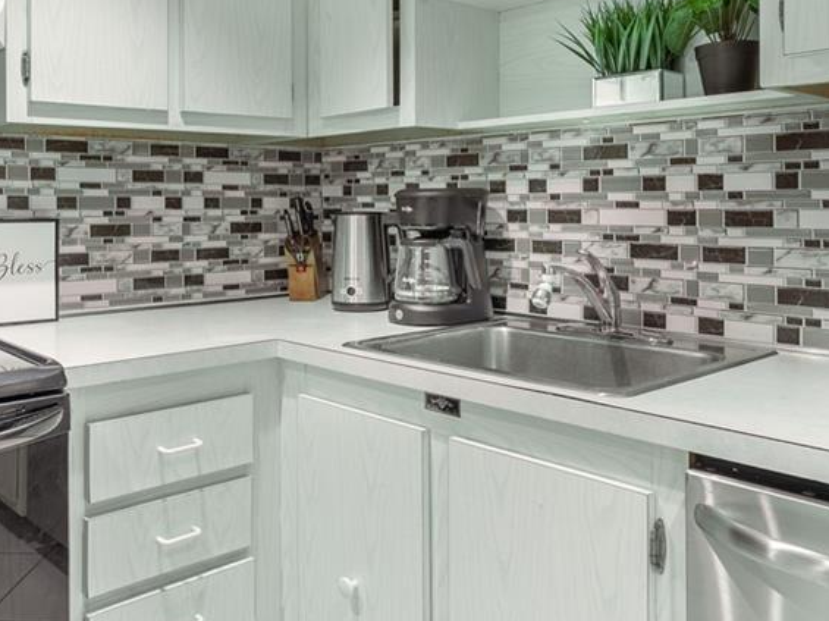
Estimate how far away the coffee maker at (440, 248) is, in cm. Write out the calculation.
Opposite edges: (440, 187), (440, 326)
Actual size ≈ 35.0 cm
Size in the image = 326 - 187 = 139 px
Focal length ≈ 860 px
Distance = focal length × actual size / size in the image = 860 × 35.0 / 139 = 216.5 cm
